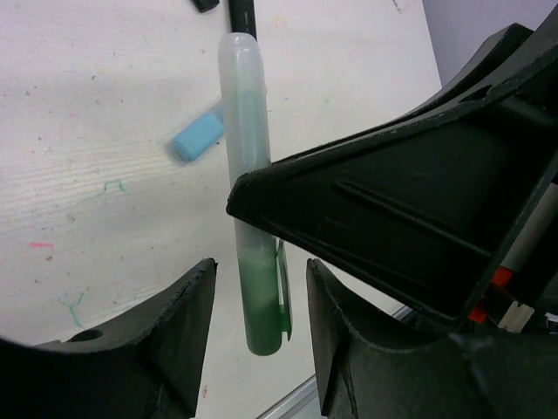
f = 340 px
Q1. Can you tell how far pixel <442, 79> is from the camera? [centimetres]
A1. 60.9 centimetres

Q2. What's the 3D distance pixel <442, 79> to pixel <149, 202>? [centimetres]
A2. 56.9 centimetres

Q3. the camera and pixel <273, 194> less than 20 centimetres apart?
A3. yes

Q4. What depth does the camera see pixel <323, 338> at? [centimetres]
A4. 10.8 centimetres

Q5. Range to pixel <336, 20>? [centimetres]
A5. 42.8 centimetres

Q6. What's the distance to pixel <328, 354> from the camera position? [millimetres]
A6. 99 millimetres

